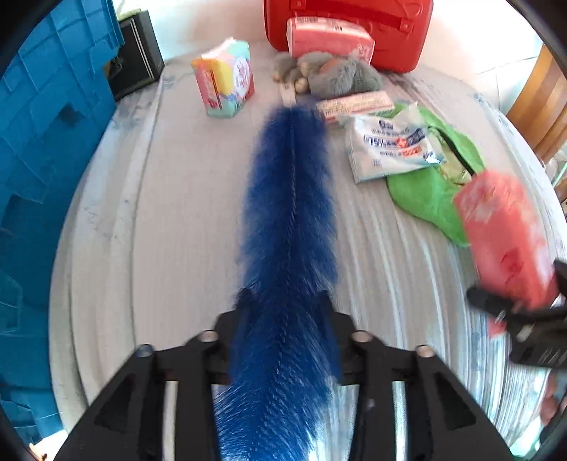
Operator: Give me the range from the camera to the point at [299, 82]. In millimetres, please. Leave out the unit.
Robot: 227
Operator: Where in the image do you see a blue feather duster, and how far from the camera (in millimetres)?
Robot: [289, 227], 127 mm
Operator: Find a grey plush and give the pixel.
Robot: [340, 72]
